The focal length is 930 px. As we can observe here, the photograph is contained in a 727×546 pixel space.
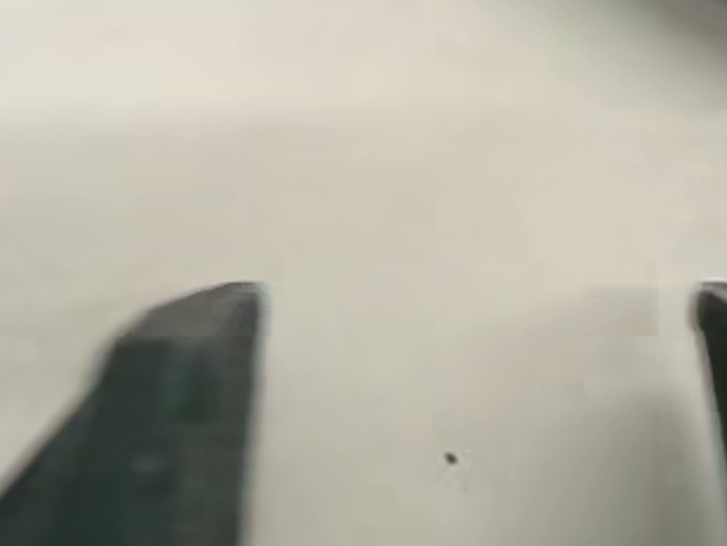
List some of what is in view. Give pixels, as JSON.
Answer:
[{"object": "bare beige table", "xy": [36, 92]}]

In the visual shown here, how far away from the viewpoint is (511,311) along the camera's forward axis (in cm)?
10.7

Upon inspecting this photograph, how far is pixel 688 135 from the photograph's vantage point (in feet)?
0.390

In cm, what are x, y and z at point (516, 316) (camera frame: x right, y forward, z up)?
(1.8, 10.7, -0.5)

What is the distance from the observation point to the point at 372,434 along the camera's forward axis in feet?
0.322

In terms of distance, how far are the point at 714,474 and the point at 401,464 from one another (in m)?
0.033

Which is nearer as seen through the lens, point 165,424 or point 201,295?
point 165,424

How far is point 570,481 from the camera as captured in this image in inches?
3.74

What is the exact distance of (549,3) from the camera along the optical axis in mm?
132

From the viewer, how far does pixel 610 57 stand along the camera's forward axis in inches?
4.97

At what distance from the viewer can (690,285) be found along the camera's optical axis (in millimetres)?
108

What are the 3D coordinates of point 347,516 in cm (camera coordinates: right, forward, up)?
(-0.2, 9.2, -2.5)

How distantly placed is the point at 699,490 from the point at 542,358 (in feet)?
0.074

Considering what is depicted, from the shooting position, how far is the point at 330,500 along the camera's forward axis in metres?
0.093

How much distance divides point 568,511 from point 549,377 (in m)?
0.016

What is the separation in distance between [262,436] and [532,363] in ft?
0.102
